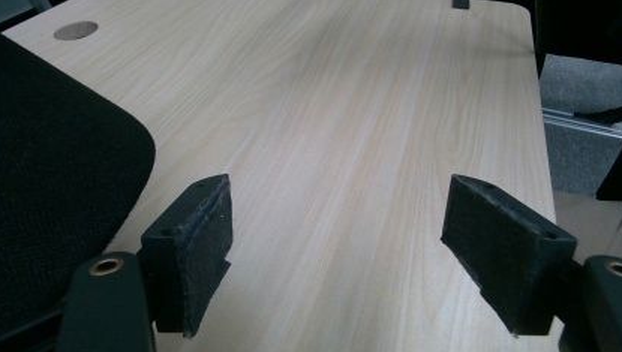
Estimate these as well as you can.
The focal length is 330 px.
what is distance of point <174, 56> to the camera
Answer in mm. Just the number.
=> 353
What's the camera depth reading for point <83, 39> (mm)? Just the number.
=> 380
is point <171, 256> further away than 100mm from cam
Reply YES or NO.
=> NO
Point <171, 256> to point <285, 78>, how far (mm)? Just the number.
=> 280
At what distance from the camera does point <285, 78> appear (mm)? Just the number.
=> 323
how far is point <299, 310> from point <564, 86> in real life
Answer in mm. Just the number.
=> 1826
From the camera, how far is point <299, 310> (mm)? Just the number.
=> 179
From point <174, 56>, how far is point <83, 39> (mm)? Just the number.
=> 126
